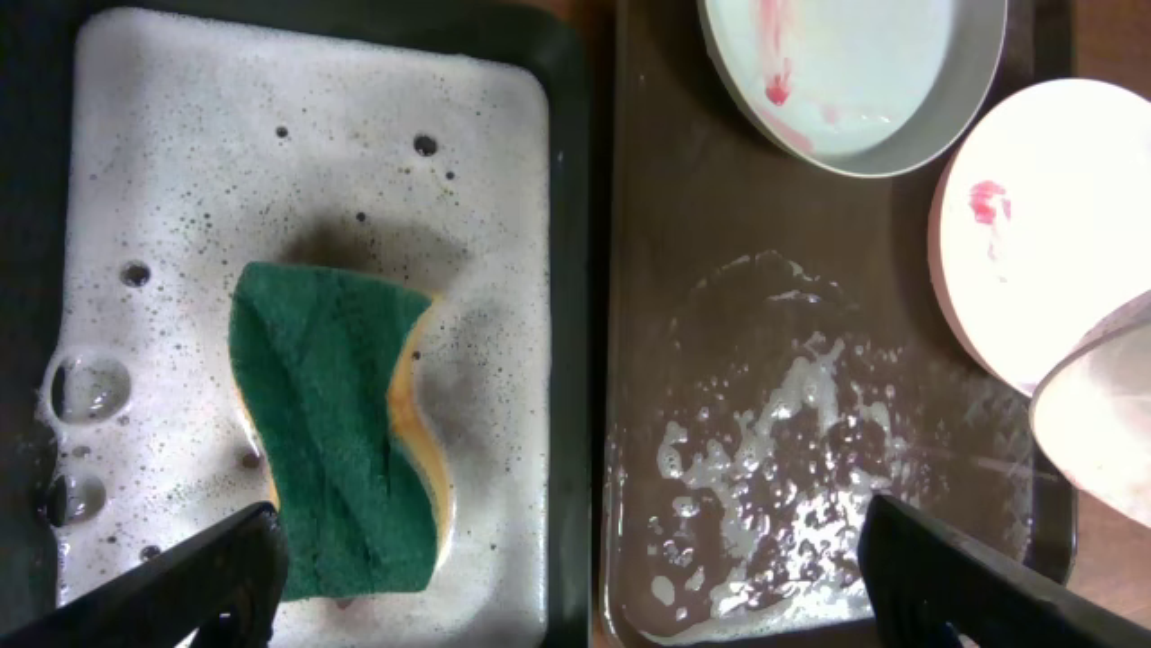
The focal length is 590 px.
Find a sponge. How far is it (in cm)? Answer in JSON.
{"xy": [344, 423], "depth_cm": 20.3}
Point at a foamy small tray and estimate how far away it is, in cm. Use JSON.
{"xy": [322, 72], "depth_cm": 23.3}
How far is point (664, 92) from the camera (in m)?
0.282
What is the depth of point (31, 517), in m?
0.193
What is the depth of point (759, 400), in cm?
29.2
